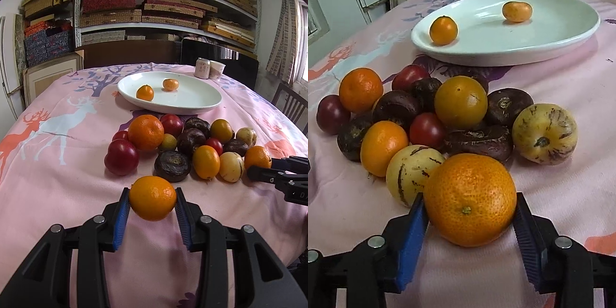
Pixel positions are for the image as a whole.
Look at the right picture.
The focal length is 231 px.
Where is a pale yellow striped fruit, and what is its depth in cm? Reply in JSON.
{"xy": [414, 171], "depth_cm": 12.8}
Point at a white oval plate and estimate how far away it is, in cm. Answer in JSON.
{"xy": [563, 43], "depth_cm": 19.0}
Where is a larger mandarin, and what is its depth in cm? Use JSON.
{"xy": [470, 199], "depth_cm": 10.0}
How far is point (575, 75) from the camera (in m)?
0.205
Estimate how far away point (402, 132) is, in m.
0.161
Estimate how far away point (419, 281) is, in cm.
10.4
